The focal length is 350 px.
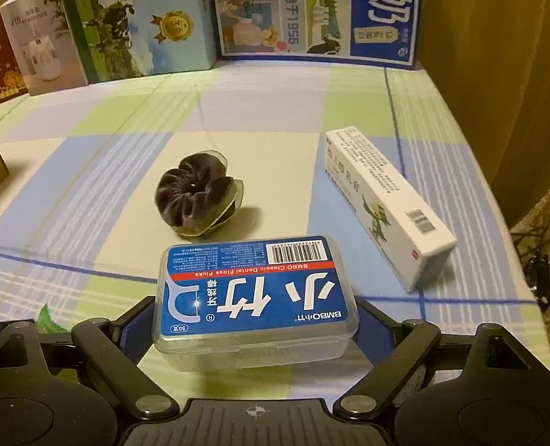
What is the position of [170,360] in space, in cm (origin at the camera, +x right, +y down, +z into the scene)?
(-3.8, 5.1, 11.9)

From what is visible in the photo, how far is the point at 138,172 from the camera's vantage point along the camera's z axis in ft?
0.989

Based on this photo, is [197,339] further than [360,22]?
No

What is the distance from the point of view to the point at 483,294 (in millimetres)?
200

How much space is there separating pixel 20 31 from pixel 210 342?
1.902 ft

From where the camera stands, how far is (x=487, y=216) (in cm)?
24.5

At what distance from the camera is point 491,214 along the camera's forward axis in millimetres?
247

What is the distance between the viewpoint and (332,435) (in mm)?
51

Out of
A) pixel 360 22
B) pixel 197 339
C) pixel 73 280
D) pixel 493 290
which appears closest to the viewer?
pixel 197 339

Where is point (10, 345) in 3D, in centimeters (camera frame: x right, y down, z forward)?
(-6.6, 3.1, 6.6)

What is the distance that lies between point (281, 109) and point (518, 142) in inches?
22.38

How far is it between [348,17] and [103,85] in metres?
0.367

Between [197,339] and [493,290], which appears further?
[493,290]

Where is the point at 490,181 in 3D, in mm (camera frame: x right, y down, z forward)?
(489, -91, 684)

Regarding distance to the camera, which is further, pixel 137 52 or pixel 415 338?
pixel 137 52

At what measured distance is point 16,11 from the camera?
1.169 ft

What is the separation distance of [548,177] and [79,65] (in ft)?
3.258

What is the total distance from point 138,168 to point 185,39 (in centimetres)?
22.9

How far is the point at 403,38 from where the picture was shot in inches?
15.87

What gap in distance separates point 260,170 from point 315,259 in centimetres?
16.6

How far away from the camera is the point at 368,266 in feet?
0.730

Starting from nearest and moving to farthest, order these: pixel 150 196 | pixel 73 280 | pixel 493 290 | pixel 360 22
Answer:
pixel 493 290 → pixel 73 280 → pixel 150 196 → pixel 360 22

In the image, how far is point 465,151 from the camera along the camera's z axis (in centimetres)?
30.3
